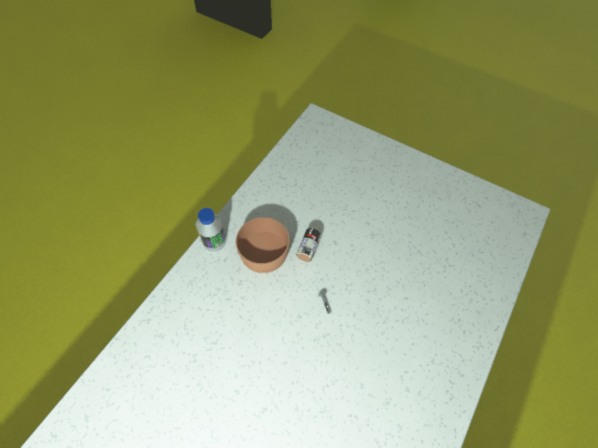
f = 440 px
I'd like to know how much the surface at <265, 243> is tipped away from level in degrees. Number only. 0
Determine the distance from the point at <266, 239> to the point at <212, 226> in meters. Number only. 0.128
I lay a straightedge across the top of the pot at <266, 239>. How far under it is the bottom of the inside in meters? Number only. 0.047
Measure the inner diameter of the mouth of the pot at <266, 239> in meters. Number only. 0.101
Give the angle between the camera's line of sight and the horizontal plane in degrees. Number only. 59
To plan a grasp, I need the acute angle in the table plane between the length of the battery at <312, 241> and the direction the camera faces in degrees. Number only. 18
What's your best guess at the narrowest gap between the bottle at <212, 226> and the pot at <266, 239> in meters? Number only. 0.029
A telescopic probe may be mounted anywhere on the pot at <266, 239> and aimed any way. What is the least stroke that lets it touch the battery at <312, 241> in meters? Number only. 0.017
